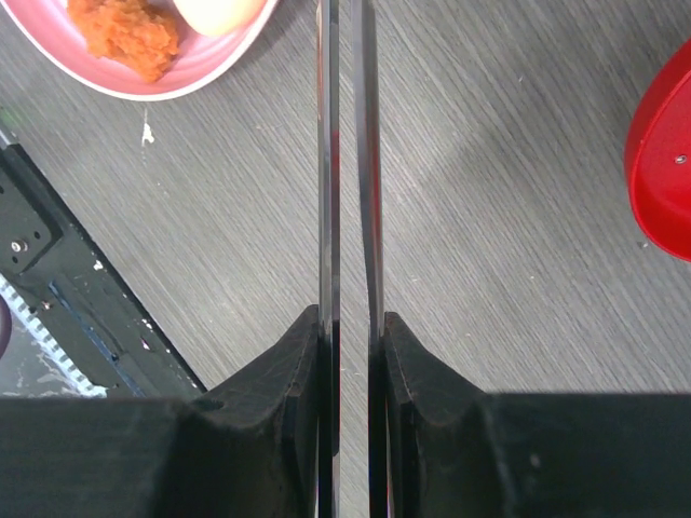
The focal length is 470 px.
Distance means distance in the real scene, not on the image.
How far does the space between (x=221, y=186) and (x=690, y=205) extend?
24.1cm

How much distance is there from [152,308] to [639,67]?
0.329 meters

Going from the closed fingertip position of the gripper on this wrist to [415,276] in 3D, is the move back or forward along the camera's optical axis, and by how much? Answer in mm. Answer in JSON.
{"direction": "forward", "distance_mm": 112}

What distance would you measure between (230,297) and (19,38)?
20.9 centimetres

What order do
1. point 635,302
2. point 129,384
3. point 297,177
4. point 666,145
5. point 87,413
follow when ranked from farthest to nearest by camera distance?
point 129,384 → point 297,177 → point 635,302 → point 666,145 → point 87,413

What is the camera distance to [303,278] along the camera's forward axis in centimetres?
28.9

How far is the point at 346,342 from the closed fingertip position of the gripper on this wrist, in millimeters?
150

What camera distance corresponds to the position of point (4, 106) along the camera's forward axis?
1.071 ft

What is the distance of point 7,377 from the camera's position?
1.470 feet

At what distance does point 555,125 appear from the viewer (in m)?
0.208

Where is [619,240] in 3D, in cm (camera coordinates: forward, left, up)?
(21.6, -13.0, 0.9)

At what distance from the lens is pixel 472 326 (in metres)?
0.259

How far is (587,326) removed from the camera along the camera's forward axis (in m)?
0.236

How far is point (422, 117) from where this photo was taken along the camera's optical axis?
228mm

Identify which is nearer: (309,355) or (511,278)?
(309,355)

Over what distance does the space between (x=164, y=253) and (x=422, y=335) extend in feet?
0.599

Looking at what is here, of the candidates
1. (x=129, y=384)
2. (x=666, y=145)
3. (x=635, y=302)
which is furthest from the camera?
(x=129, y=384)

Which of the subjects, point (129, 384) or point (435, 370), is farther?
point (129, 384)

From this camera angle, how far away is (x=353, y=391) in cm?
30.8

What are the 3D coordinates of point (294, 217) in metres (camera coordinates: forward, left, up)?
(0.276, 0.030, 0.024)

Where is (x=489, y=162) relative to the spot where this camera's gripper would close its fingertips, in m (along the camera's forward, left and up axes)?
(0.075, -0.068, 0.067)

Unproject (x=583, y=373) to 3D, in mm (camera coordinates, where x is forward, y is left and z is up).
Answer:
(246, -128, -62)

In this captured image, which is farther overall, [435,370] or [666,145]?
[666,145]

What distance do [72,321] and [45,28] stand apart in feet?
0.717

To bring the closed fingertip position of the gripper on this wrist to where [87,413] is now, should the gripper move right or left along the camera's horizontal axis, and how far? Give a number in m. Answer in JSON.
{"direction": "left", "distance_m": 0.021}

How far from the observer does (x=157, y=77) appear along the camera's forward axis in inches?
9.98

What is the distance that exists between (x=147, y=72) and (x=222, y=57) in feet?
0.156
